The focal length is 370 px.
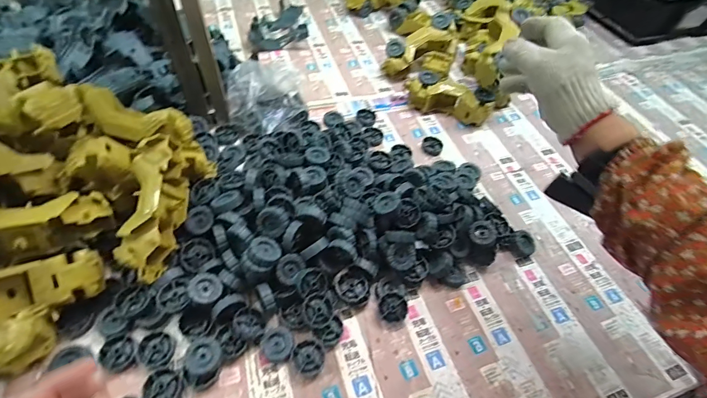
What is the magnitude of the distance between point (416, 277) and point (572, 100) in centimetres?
27.3

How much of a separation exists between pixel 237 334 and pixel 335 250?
0.149 metres

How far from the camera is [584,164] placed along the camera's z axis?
389 mm

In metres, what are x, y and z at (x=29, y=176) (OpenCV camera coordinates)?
(-0.390, -0.027, 0.440)

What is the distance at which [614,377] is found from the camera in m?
0.445

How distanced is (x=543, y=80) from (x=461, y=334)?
0.318 meters

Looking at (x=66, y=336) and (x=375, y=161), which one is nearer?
(x=66, y=336)

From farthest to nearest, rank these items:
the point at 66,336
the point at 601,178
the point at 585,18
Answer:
the point at 585,18 → the point at 66,336 → the point at 601,178

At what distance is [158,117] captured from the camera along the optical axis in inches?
20.01

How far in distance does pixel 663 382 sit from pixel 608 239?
0.219 metres

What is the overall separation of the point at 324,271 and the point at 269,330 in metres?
0.094

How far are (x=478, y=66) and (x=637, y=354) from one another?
20.11 inches

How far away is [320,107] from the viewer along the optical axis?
69.3 centimetres

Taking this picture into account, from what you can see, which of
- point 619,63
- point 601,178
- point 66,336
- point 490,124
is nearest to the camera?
point 601,178

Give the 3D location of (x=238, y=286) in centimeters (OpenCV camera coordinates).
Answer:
(-13.8, 10.5, 44.0)

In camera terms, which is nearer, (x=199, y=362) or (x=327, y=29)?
(x=199, y=362)

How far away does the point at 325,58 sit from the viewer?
0.812 meters

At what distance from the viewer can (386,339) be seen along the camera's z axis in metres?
0.454

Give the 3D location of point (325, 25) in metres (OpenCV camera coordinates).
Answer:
(-0.070, -0.430, 0.906)

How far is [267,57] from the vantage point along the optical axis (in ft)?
2.615

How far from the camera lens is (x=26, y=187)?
0.438 m

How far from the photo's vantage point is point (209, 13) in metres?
0.885
